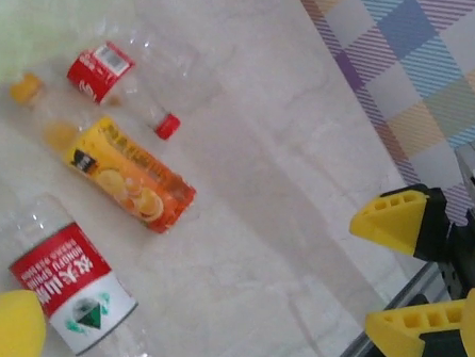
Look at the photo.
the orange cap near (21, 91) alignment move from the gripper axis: left 21 cm, down 5 cm
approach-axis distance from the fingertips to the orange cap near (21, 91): 31 cm
